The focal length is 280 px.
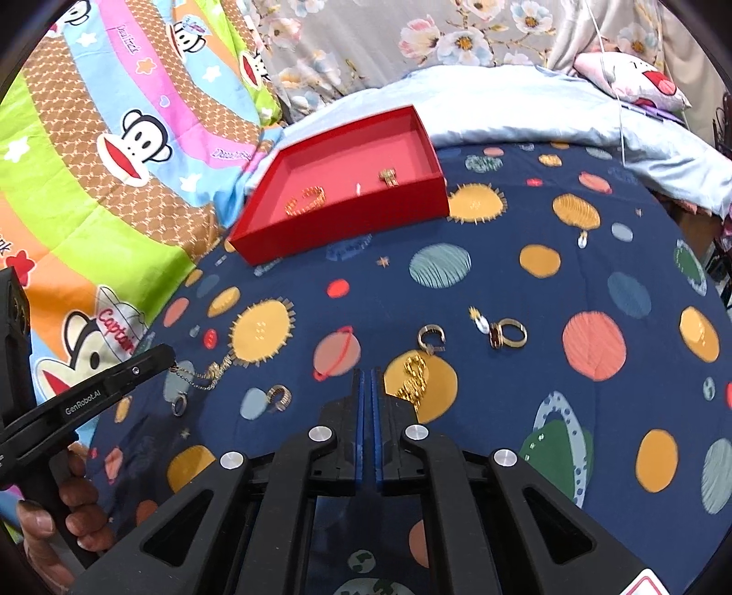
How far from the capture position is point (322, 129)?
650 millimetres

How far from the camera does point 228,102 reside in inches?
24.23

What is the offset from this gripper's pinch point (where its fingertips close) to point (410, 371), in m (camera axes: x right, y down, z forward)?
(0.025, 0.002, 0.039)

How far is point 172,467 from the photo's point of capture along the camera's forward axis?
0.540ft

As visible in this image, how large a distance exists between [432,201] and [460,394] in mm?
178

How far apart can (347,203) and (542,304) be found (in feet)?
0.612

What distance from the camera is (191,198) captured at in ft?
1.621

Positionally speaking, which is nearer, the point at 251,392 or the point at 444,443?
the point at 444,443

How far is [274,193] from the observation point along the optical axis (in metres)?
0.396

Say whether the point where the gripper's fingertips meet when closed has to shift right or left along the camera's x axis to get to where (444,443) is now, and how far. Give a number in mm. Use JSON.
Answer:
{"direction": "right", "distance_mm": 20}

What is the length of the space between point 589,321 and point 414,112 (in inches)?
14.64

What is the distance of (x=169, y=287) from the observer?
15.03 inches

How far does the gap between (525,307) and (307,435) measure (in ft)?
0.516

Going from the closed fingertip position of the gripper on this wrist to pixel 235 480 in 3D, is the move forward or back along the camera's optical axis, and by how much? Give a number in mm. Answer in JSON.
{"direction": "back", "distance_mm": 74}

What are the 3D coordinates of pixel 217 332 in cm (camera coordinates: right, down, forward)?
(-15.2, 2.5, 25.8)

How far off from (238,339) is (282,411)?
98 millimetres

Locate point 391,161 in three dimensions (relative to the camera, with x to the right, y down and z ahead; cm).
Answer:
(3.3, -20.2, 35.6)

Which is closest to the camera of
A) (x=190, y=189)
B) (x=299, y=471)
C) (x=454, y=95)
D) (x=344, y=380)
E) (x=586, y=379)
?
(x=299, y=471)

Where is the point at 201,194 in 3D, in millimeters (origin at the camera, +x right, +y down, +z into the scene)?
(-349, -238, 486)

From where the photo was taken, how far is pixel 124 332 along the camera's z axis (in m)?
0.308

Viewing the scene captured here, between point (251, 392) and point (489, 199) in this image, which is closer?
point (251, 392)

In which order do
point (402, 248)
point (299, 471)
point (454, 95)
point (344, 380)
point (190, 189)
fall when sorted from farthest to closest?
point (454, 95) → point (190, 189) → point (402, 248) → point (344, 380) → point (299, 471)

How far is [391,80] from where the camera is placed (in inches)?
35.46

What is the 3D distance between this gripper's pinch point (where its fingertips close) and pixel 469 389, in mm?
59

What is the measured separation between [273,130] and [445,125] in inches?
24.90

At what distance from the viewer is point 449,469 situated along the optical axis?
61 millimetres

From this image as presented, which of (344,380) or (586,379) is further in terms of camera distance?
(344,380)
